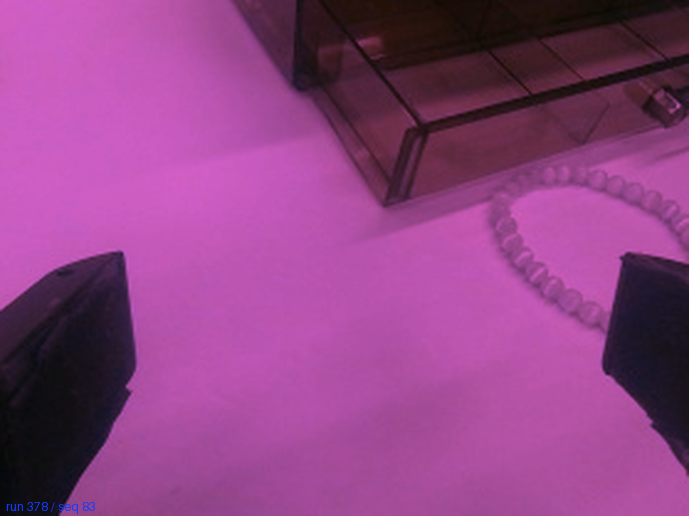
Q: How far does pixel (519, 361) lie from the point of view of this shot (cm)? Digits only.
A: 13.7
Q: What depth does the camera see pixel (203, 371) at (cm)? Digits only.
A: 12.6
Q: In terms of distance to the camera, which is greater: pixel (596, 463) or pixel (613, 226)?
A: pixel (613, 226)
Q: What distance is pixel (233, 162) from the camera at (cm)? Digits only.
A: 17.1
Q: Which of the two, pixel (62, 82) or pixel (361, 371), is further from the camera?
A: pixel (62, 82)
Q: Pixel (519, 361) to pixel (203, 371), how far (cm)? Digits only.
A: 7.8
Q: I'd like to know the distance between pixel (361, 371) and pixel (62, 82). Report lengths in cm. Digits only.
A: 15.1
